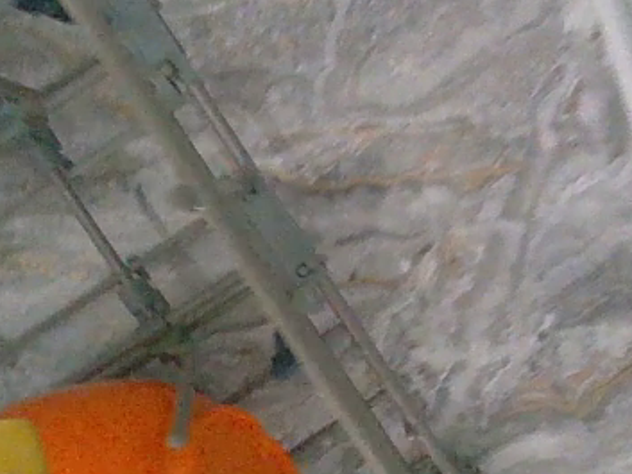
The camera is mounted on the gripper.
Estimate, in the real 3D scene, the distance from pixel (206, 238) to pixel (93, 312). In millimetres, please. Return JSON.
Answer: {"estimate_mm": 54}
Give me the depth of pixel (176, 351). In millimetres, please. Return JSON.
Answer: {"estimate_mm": 291}
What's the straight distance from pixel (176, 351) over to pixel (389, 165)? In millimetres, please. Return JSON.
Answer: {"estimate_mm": 114}
